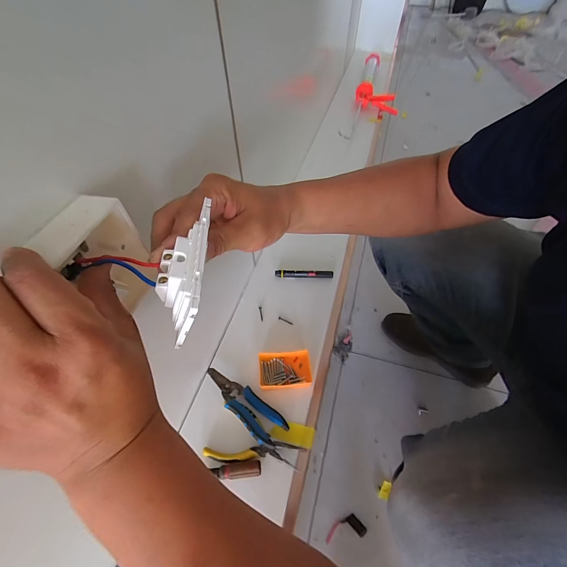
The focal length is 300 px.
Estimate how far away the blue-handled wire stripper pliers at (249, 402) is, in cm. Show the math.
Edges: (208, 368), (289, 430)
Physical size across the line of sight ≈ 17.3 cm
Size in pixels = √((289 − 208)² + (430 − 368)²) = 102 px
Distance from the camera = focal length × physical size ÷ size in pixels = 300 × 17.3 ÷ 102 = 50.9 cm
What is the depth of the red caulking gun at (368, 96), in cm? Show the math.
Edges: (379, 54), (347, 139)
Physical size across the line of sight ≈ 32.1 cm
Size in pixels = √((379 − 347)² + (139 − 54)²) = 91 px
Distance from the camera = focal length × physical size ÷ size in pixels = 300 × 32.1 ÷ 91 = 105.8 cm
